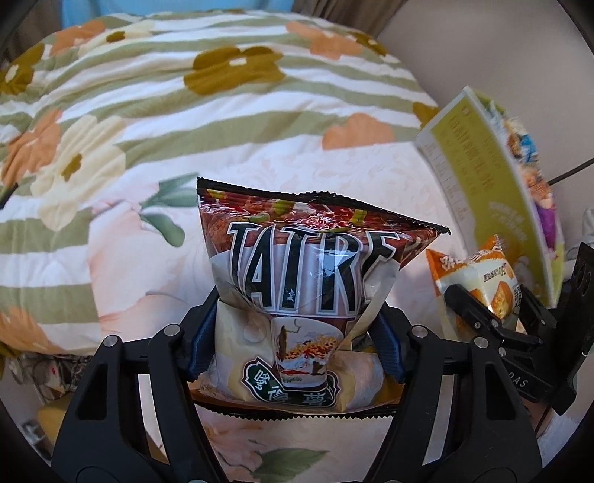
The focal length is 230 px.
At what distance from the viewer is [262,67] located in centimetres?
46.3

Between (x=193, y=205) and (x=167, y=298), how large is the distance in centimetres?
7.6

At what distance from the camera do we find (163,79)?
0.39m

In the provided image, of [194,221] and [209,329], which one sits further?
[194,221]

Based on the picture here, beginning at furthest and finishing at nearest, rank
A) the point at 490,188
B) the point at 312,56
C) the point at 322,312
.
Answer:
the point at 312,56
the point at 490,188
the point at 322,312

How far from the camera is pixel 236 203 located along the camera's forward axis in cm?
9.2

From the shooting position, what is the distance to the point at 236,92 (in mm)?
421

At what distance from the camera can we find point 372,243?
6.5 centimetres

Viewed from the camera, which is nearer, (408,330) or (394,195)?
(408,330)

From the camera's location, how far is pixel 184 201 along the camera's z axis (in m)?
0.17

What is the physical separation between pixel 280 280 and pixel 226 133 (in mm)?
414

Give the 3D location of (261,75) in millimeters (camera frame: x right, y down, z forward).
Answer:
(-88, -406, 453)

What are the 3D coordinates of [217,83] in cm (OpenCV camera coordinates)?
(-18.6, -36.2, 41.7)

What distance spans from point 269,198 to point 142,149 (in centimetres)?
41.0

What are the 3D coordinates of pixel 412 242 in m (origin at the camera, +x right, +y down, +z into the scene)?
(0.039, 0.001, 0.071)

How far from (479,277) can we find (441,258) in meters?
0.04

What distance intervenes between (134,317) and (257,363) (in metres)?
0.12

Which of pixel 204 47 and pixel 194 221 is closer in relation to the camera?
pixel 194 221

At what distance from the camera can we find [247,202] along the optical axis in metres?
0.09

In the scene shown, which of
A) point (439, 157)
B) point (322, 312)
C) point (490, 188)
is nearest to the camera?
point (322, 312)

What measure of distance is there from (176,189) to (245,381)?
0.16 meters

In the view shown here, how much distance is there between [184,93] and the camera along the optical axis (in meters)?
0.39

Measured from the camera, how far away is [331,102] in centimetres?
51.1
